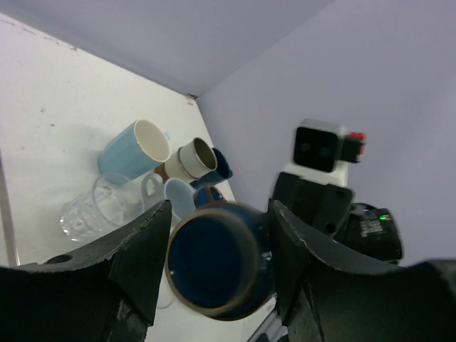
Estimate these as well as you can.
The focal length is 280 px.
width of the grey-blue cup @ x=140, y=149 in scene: 0.077 m
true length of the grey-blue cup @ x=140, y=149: 0.130 m
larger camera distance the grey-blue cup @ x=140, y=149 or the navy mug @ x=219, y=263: the grey-blue cup
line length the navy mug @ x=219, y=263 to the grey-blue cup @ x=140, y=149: 0.346 m
